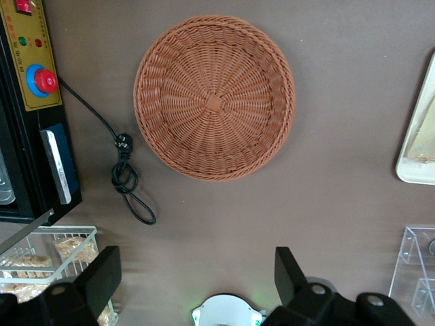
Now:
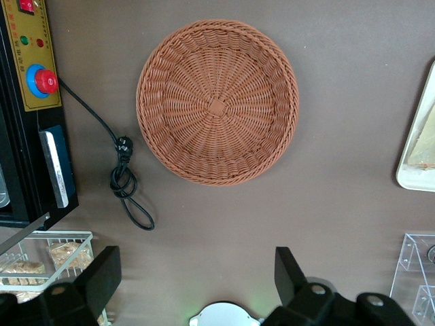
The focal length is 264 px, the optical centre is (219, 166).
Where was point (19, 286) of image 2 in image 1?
[27, 279]
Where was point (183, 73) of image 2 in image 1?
[180, 70]
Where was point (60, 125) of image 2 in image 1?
[61, 123]
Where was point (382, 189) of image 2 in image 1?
[381, 182]
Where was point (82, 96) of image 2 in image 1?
[82, 94]
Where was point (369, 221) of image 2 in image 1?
[369, 214]
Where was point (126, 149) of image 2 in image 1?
[125, 145]
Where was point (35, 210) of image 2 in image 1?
[39, 207]
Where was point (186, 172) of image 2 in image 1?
[185, 167]
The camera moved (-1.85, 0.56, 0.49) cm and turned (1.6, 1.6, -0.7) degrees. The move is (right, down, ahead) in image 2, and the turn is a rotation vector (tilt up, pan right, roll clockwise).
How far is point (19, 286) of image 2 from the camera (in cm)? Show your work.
In image 1: (27, 279)
Lens distortion: small
Without the rotation = (27, 279) rotated by (-1.6, -1.6, 0.7) degrees = (11, 288)
Disparity in x = 11 − 19 = -8 px, too small to triangulate
Depth by eye ≈ 49.5 cm
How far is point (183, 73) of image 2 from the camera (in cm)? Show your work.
In image 1: (180, 70)
Lens distortion: small
Without the rotation = (180, 70) rotated by (-1.6, -1.6, 0.7) degrees = (174, 77)
Disparity in x = 174 − 183 = -9 px, too small to triangulate
Depth by eye ≈ 49.5 cm
